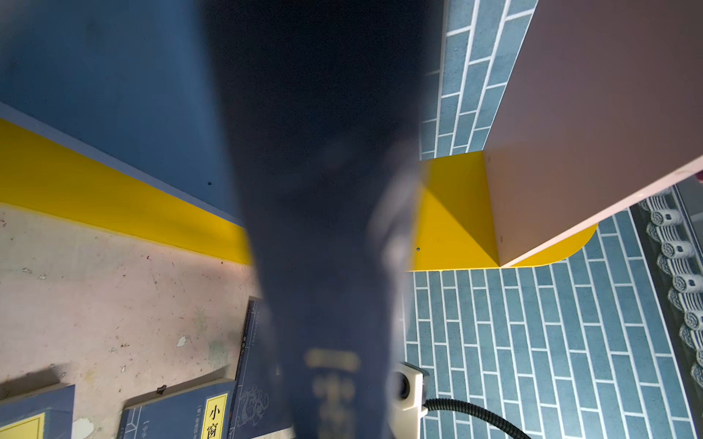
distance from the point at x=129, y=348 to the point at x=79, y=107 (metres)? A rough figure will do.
0.22 meters
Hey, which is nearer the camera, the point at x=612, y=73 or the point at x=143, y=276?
The point at x=612, y=73
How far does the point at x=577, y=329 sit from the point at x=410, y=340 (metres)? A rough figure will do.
0.42 meters
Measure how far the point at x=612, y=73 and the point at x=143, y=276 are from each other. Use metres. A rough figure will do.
0.41 meters
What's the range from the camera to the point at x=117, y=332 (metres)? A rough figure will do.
0.23 meters
